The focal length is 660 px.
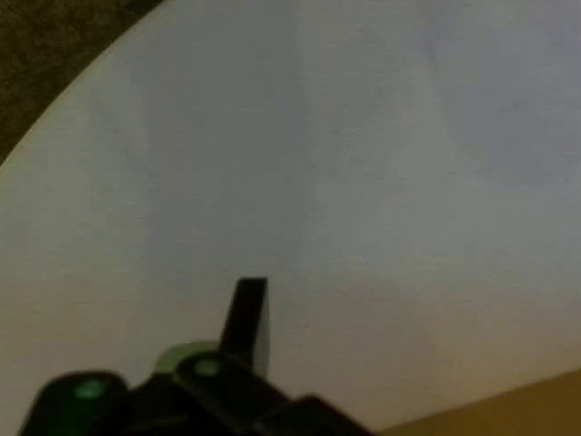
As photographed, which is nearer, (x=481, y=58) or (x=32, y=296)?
(x=481, y=58)

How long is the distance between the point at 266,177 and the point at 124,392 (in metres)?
0.412

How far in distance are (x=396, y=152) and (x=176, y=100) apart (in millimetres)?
174

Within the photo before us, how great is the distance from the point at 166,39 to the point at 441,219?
25.1 centimetres

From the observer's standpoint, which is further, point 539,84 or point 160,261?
point 160,261

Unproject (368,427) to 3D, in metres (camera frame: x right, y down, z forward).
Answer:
(0.068, 0.182, 0.571)

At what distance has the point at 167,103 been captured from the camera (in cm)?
50.9

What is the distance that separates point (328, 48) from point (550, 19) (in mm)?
160

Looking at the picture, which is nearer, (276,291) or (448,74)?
(448,74)

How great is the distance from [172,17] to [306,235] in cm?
19.4

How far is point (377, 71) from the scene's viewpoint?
0.485m

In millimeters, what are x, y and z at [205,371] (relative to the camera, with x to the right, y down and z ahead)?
(-14, 26, 114)

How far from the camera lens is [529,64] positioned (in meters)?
0.472

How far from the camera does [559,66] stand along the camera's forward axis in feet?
1.544

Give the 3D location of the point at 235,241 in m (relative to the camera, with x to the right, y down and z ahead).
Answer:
(-0.044, 0.019, 0.535)

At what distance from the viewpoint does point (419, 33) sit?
18.67 inches

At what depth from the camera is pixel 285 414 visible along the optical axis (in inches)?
3.74

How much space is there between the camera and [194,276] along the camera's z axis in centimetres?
54.7

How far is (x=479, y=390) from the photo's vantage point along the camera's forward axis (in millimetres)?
552

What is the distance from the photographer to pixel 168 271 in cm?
54.8

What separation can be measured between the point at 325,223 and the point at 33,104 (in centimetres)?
100.2
